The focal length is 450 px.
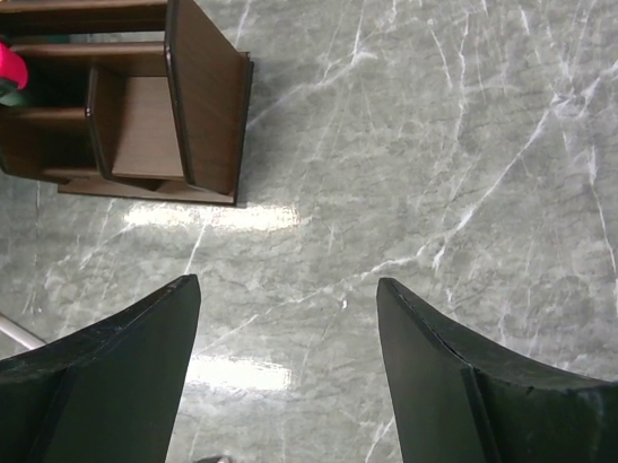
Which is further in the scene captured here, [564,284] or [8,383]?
[564,284]

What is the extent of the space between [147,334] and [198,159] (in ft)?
0.862

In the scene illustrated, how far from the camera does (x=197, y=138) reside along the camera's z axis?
1.120 ft

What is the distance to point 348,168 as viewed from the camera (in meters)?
0.408

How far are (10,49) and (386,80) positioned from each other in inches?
12.06

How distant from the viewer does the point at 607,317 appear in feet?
1.180

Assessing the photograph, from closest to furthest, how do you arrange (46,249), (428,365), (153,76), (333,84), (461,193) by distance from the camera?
1. (428,365)
2. (153,76)
3. (461,193)
4. (333,84)
5. (46,249)

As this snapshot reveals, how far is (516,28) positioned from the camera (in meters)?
0.382

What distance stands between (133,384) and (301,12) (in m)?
0.410

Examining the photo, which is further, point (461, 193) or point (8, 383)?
point (461, 193)

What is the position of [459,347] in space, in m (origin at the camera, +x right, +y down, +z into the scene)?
(0.029, 0.023, 0.087)

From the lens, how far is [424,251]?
0.391 m

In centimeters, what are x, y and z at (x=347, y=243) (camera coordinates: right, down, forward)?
(3.5, 1.1, 40.5)

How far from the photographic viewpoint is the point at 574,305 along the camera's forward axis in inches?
14.37

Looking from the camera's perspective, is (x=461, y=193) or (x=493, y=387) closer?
(x=493, y=387)

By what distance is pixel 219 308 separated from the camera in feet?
1.405

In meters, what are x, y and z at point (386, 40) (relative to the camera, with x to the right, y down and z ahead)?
(0.071, -0.175, 0.405)

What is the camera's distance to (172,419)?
0.119 metres

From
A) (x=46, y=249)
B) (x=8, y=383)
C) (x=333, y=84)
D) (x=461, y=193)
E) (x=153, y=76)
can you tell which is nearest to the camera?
(x=8, y=383)

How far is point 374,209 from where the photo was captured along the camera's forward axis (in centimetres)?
40.2

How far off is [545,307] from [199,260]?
0.312m

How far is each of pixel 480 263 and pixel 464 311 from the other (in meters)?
0.043
